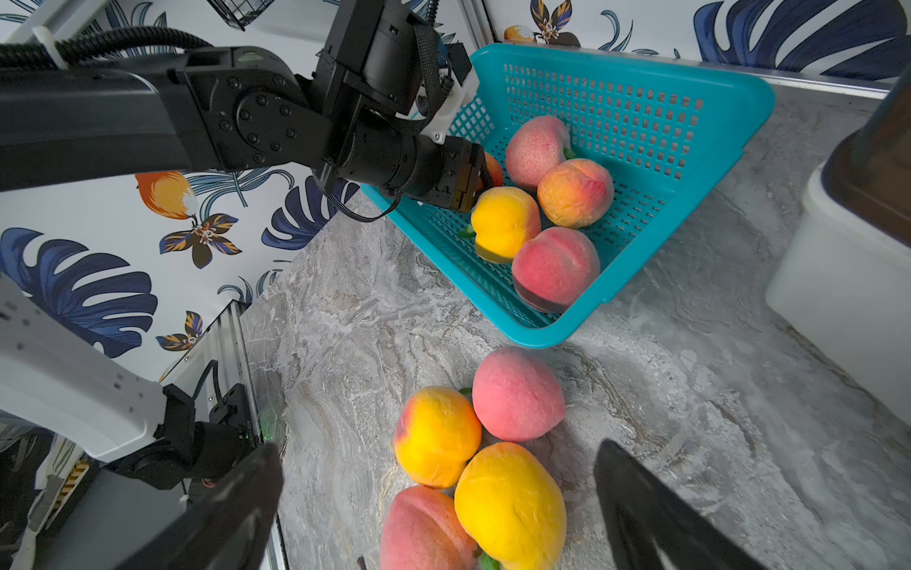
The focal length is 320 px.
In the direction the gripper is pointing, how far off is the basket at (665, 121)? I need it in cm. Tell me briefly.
26.9 cm in the pointing direction.
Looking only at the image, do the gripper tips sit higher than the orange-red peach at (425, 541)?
Yes.
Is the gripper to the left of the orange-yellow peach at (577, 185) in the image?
Yes.
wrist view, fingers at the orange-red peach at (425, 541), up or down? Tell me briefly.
Direction: down.
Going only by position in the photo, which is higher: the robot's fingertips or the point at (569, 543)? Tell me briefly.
The robot's fingertips are higher in the photo.
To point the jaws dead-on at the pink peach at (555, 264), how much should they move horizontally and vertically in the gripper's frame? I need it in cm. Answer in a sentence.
Aligning the claw with the pink peach at (555, 264) in the end effector's frame takes 9.8 cm to the right and 2.6 cm down.
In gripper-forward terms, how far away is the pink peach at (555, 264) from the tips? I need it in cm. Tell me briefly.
19.5 cm from the fingertips.
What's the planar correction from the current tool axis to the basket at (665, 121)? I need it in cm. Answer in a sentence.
In the tool frame, pointing the fingers straight at the basket at (665, 121) calls for a shift of 20.9 cm to the right and 7.7 cm up.
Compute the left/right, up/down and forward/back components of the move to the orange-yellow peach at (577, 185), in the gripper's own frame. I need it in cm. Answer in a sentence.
It's 13.1 cm to the right, 2.5 cm up and 25.8 cm forward.
